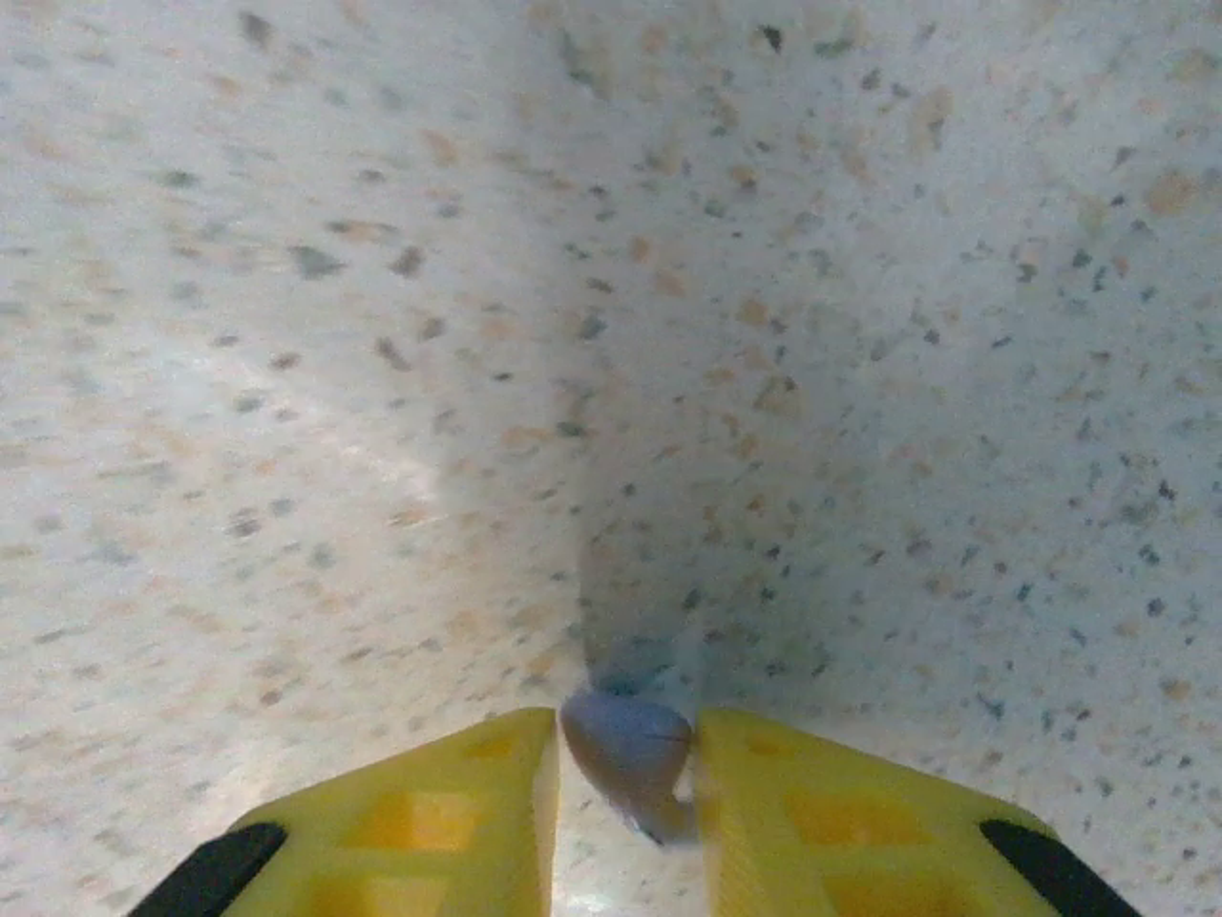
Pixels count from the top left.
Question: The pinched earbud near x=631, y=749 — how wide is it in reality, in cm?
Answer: Maybe 1.3 centimeters.

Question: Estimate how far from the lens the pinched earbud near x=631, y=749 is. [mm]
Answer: Its depth is about 89 millimeters.

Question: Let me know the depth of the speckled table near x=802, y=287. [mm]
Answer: Its depth is about 75 millimeters.

